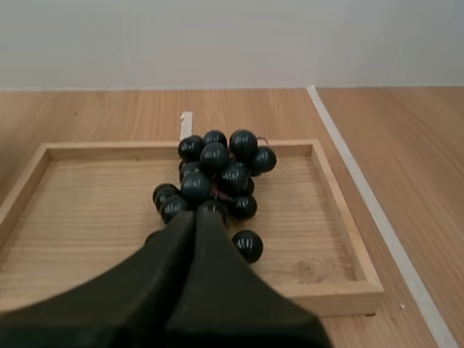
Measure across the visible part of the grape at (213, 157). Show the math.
True size ≈ 2.1 cm
Edges: (203, 147), (223, 167)
Size in pixels = √((223 − 203)² + (167 − 147)²) = 28 px
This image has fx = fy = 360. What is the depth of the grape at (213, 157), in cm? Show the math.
Depth = focal length × true size / size in pixels = 360 × 2.1 / 28 = 27.0 cm
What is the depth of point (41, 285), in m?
0.231
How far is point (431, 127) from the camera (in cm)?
42.3
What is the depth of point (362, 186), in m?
0.332
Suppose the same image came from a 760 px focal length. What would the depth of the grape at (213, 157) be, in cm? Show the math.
Depth = focal length × true size / size in pixels = 760 × 2.1 / 28 = 57.0 cm
